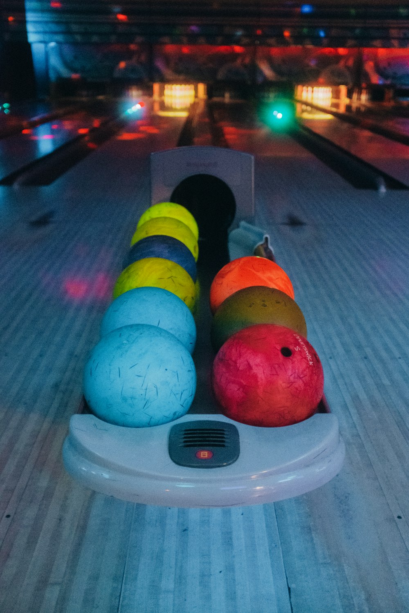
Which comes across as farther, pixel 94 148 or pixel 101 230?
pixel 94 148

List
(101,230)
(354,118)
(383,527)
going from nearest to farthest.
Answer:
(383,527) → (101,230) → (354,118)

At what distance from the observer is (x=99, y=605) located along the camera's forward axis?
40.9 inches

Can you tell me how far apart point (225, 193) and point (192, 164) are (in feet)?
0.98

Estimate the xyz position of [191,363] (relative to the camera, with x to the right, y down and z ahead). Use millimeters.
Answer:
(-35, 151, 1472)

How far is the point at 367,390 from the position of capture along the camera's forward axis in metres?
1.78

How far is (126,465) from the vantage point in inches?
49.6

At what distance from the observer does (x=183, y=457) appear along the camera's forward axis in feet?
4.20

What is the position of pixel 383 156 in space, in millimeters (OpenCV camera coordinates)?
(2019, -1692, 6215)

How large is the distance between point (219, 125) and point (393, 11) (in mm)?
7201

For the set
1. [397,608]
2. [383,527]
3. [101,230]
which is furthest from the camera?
[101,230]

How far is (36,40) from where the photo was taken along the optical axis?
1333 centimetres

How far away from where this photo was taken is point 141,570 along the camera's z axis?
3.66 feet

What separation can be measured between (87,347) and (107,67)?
13783 mm

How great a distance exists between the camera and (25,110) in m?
10.6

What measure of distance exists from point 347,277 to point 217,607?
1.99m

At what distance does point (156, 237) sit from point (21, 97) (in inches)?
495

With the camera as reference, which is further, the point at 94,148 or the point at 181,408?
the point at 94,148

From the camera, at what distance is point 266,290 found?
1704 millimetres

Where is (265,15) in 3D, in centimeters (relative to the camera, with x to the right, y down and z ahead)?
(147, -701, 1330)

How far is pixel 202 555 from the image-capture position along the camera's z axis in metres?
1.15

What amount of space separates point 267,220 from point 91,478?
9.09 feet

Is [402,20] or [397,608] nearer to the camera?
[397,608]
